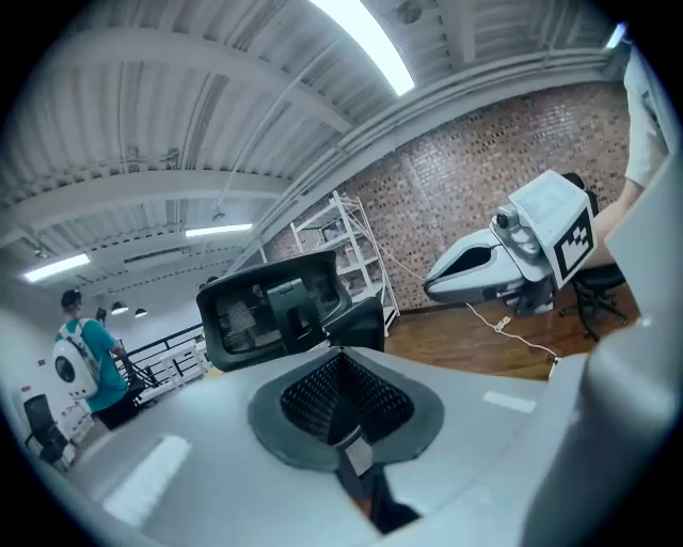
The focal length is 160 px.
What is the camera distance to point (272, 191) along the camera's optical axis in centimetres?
250.5

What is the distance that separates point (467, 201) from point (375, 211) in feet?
4.289

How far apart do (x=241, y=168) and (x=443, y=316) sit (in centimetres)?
368.2

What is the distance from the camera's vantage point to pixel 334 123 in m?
1.557

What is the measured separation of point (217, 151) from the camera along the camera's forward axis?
1.456 m

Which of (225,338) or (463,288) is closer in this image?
(463,288)

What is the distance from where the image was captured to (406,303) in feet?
8.105

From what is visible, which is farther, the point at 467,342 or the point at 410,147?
the point at 410,147

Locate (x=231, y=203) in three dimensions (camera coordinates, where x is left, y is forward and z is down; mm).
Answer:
(2156, 2647, -1290)

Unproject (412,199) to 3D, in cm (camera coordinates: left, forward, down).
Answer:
(-98.0, 202.8, -97.9)

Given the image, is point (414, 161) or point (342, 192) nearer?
point (414, 161)

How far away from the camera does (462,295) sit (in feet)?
0.444

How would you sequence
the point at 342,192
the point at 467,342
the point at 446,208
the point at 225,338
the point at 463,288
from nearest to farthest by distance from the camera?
the point at 463,288
the point at 225,338
the point at 467,342
the point at 446,208
the point at 342,192

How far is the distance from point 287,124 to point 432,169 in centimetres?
196.7

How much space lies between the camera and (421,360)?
1.400m

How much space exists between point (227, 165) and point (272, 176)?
34.04 inches

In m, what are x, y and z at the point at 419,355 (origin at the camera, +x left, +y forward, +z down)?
(-0.820, 1.480, 0.900)

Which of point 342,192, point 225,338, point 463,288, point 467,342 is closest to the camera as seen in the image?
point 463,288

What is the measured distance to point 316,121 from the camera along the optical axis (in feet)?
5.526

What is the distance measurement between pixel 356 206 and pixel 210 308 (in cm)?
247.5

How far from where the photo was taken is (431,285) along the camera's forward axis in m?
0.164

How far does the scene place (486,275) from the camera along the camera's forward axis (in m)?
0.122

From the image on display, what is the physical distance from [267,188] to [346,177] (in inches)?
53.06
